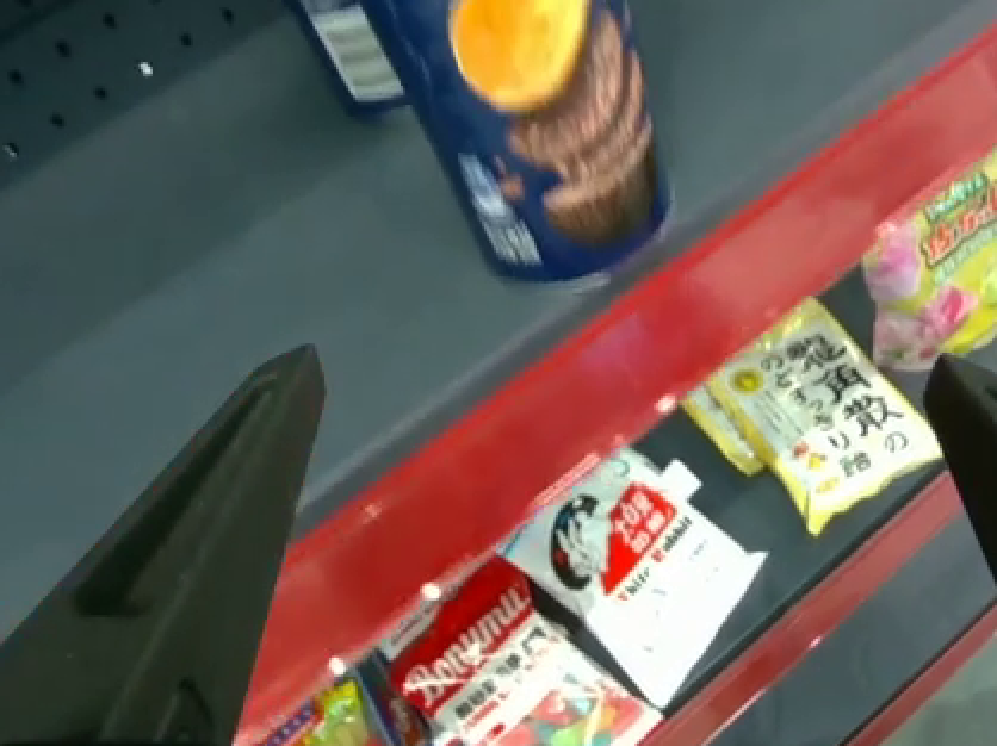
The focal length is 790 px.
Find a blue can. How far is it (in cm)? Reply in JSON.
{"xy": [506, 41], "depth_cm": 17.8}
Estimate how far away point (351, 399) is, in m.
0.245
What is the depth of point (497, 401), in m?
0.233
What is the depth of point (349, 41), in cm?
30.3
